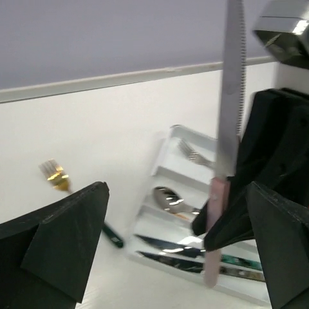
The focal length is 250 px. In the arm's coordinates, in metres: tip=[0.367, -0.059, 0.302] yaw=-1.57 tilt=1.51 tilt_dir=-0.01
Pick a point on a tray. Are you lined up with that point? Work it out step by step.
Tray: at (166, 151)
Where the gripper would land if lowered vertically: (139, 276)
Gap right in the picture ≈ 0.029 m
Gap up in the picture ≈ 0.234 m
Picture right, in the arm's axes = (cos(yaw), sin(yaw)) = (cos(-1.57), sin(-1.57)) = (0.001, -1.000)
Picture up, in the arm's axes = (-sin(yaw), cos(yaw)) = (1.000, 0.001)
Move = gap right × picture right + gap up × picture up = 0.029 × (0.001, -1.000) + 0.234 × (1.000, 0.001) = (0.234, -0.029) m
Goal = tip + move = (0.367, -0.059) + (0.234, -0.029) = (0.601, -0.088) m
Distance to move = √(0.234² + (-0.029)²) = 0.236 m
Lined up (within 0.02 m)? 0.236 ≥ 0.02, so no
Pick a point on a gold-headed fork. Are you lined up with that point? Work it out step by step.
Gold-headed fork: at (54, 174)
Where the gripper would land if lowered vertically: (139, 276)
Gap right in the picture ≈ -0.159 m
Gap up in the picture ≈ 0.148 m
Picture right, in the arm's axes = (cos(yaw), sin(yaw)) = (cos(-1.57), sin(-1.57)) = (0.001, -1.000)
Picture up, in the arm's axes = (-sin(yaw), cos(yaw)) = (1.000, 0.001)
Move = gap right × picture right + gap up × picture up = -0.159 × (0.001, -1.000) + 0.148 × (1.000, 0.001) = (0.148, 0.159) m
Goal = tip + move = (0.367, -0.059) + (0.148, 0.159) = (0.515, 0.100) m
Distance to move = √(0.148² + 0.159²) = 0.217 m
Lined up (within 0.02 m)? 0.217 ≥ 0.02, so no
